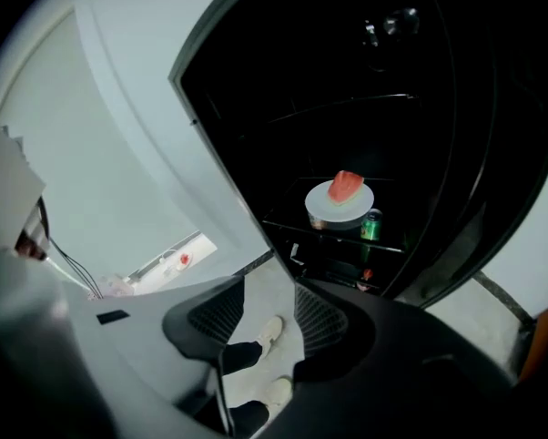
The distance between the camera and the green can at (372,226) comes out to 34 cm.
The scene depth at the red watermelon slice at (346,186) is 26 cm.
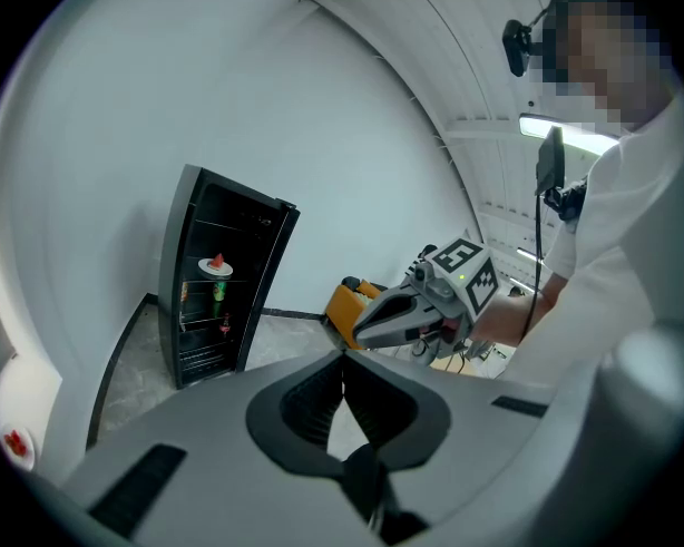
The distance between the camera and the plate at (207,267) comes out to 60 cm.
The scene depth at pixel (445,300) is 18 cm.
